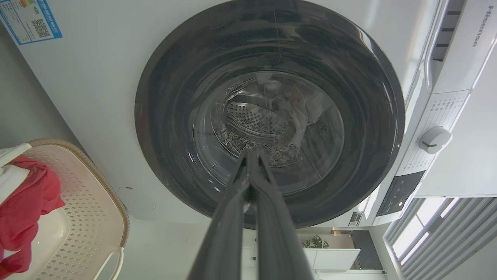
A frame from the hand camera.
Question: Hey, how wide's the white knob (cm)?
Answer: About 5.2 cm across.

Question: Calculate the distance from the white knob to the shiny drum. [cm]
Answer: roughly 35.0 cm

Question: What's the range from the camera to the white knob (cm)?
Answer: Its depth is about 34.9 cm.

